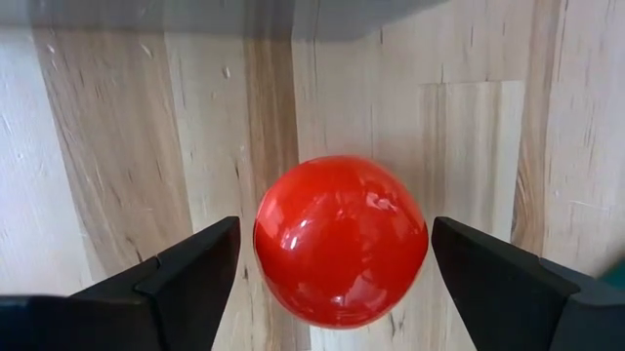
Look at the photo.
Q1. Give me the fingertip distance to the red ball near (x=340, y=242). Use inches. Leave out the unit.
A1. 0.9

